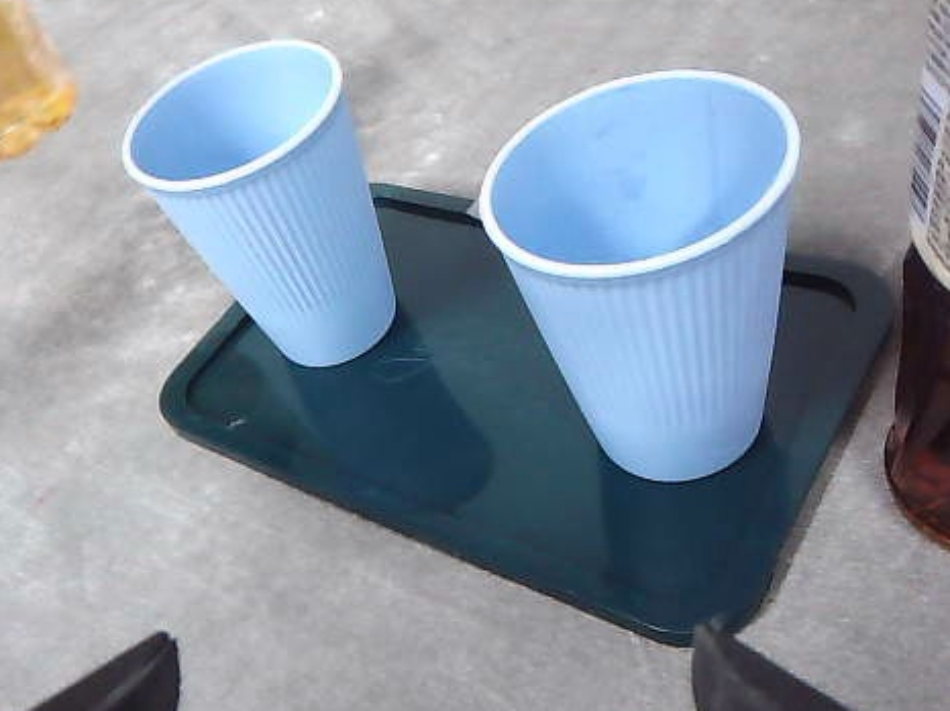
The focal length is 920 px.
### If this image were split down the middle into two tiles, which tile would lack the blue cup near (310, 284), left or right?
right

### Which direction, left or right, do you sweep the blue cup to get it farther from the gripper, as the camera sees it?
left

